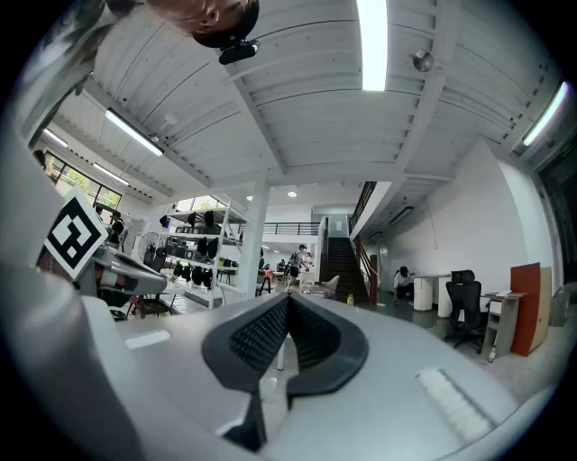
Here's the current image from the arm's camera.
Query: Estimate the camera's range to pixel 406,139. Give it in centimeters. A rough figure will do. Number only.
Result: 134
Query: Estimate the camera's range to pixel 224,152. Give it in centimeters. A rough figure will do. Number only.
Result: 205
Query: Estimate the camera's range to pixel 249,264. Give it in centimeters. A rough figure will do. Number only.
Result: 194
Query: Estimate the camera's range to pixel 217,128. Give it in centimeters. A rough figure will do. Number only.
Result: 156
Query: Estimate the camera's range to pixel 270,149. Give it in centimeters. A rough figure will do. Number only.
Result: 177
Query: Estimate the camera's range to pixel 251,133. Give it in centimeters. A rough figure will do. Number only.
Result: 168
